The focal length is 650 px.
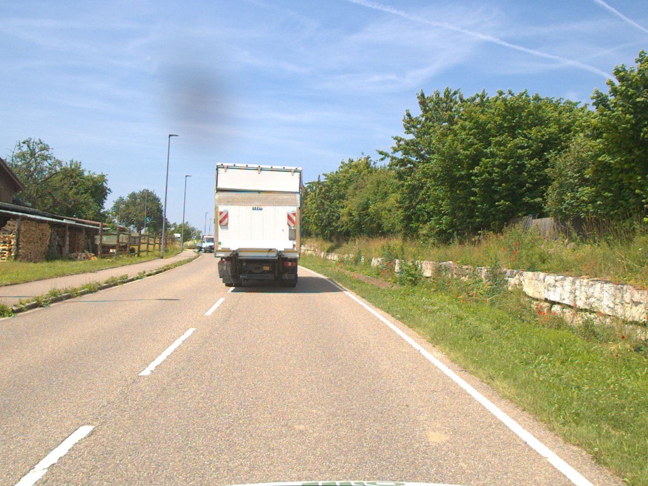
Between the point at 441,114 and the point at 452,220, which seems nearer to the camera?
the point at 452,220

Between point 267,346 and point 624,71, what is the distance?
28.3 ft

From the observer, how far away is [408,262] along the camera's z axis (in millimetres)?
26495

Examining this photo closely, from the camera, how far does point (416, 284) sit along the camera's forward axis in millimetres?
23391

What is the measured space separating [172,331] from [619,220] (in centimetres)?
927

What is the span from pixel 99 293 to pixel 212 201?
391cm

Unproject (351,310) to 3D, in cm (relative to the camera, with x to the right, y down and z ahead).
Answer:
(60, 142, 1453)

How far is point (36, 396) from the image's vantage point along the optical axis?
20.6 feet

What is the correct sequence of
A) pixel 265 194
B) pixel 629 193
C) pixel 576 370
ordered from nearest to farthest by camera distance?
1. pixel 576 370
2. pixel 629 193
3. pixel 265 194

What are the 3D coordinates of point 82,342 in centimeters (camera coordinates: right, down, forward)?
(-351, 137, 948)

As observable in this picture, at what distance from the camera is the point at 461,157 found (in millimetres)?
22815

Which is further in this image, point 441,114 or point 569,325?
point 441,114

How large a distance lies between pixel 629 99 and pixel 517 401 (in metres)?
8.26

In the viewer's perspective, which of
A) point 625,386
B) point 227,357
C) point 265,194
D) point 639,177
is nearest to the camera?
point 625,386

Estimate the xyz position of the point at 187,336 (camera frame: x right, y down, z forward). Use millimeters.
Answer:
(-2164, 1407, 10344)

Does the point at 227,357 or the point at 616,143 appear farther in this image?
the point at 616,143

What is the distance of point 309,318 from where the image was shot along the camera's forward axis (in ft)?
43.0

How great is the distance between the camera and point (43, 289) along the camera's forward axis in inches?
653

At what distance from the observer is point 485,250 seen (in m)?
19.0

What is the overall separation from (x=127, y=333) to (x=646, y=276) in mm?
8467

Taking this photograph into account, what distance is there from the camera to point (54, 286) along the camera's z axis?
1738 centimetres

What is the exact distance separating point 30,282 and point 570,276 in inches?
557

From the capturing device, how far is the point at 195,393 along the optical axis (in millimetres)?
6576
